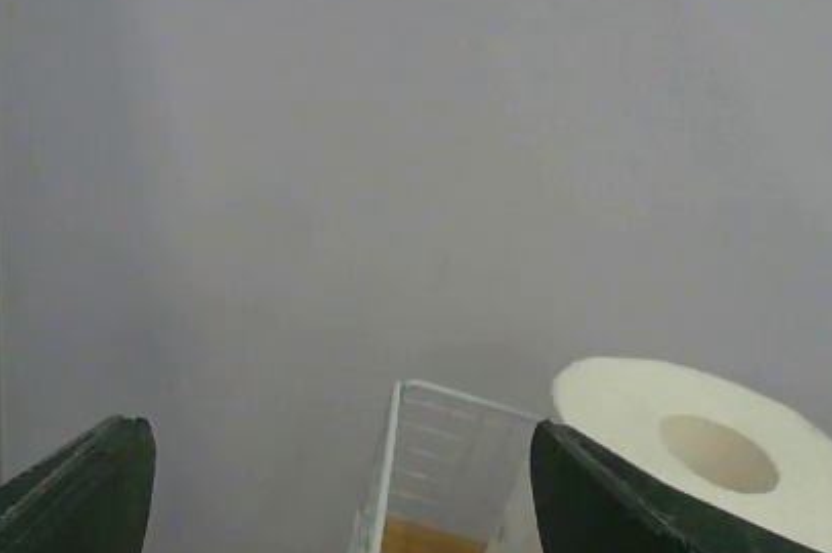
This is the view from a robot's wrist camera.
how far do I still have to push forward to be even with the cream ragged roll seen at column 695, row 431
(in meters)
That'd be 0.063 meters.
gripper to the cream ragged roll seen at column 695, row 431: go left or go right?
Pretty sure it's right.
